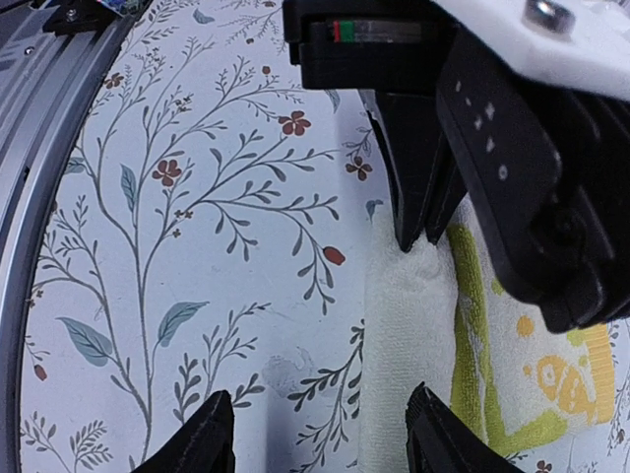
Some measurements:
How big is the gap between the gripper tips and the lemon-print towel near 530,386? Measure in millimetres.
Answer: 122 mm
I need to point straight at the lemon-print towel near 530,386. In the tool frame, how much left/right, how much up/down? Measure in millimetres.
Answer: right: 110 mm / down: 44 mm
